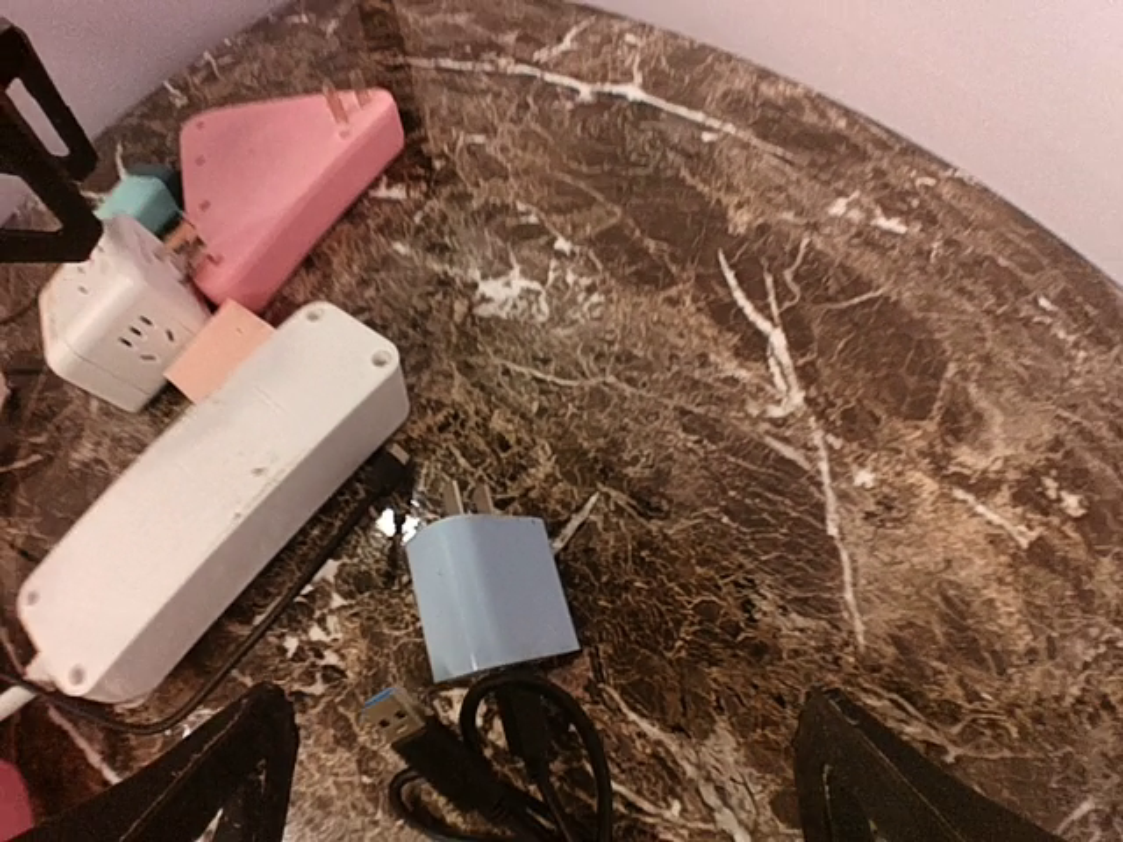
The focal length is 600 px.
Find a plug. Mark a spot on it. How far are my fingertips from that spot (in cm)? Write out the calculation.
Where the fingertips would meet: at (547, 727), depth: about 9.4 cm
Plug: at (493, 609), depth: about 14.8 cm
Forward = object depth - fingertip depth = 14.8 - 9.4 = 5.4 cm
Right of the fingertips: about -1.3 cm
Down from the fingertips: about -0.4 cm
Straight-line distance = sqrt(forward^2 + right^2 + down^2) = sqrt(5.4^2 + (-1.3)^2 + (-0.4)^2) = 5.6 cm
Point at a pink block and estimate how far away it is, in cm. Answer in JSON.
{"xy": [274, 167], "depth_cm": 24.8}
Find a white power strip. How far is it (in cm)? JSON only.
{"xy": [181, 534], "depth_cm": 15.9}
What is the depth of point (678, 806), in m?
0.156
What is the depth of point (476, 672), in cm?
14.5
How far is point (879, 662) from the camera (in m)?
0.170
